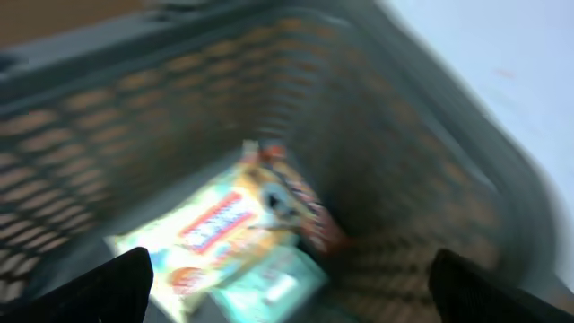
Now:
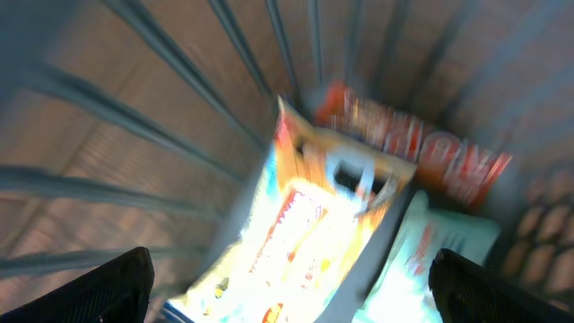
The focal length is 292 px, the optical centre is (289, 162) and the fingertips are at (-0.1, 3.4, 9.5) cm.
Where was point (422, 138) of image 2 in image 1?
[313, 204]
